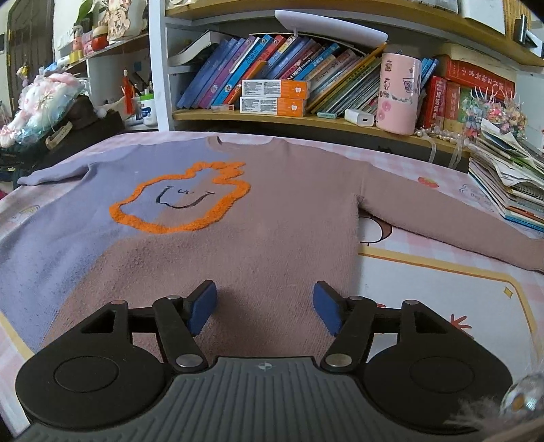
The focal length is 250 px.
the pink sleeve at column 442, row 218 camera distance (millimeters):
239
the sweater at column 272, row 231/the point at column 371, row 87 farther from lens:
point at column 371, row 87
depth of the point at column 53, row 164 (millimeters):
479
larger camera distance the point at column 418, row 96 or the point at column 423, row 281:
point at column 418, row 96
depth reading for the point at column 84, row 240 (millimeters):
200
